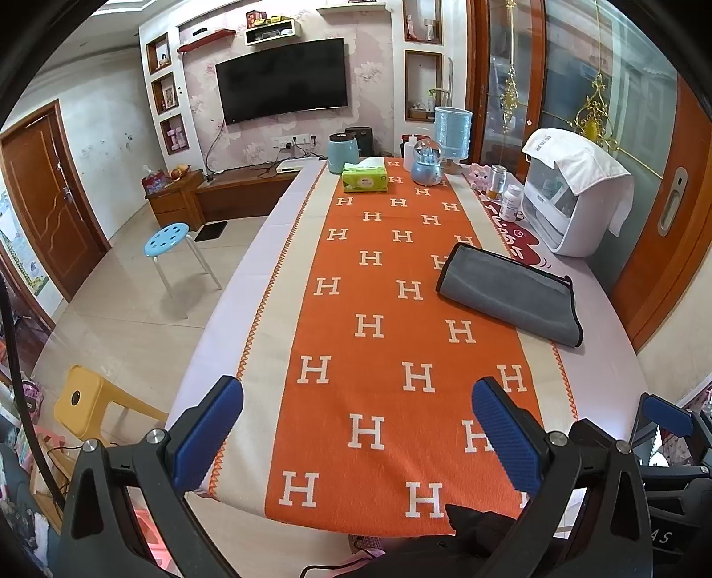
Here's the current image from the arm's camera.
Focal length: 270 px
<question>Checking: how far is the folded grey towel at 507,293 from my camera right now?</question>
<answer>18.5 inches.</answer>
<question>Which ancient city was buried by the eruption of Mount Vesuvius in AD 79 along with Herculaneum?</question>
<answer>Pompeii was buried along with Herculaneum in that eruption.</answer>
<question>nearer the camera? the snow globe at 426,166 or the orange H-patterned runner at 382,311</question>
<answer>The orange H-patterned runner.</answer>
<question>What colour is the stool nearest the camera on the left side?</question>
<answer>Yellow</answer>
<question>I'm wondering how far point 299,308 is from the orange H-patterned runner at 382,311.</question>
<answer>5.9 inches.</answer>
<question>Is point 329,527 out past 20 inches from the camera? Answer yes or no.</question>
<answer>No.</answer>
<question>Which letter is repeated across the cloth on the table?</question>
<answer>The letter H</answer>
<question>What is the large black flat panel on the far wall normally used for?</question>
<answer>It is a television, used for watching programmes and films.</answer>
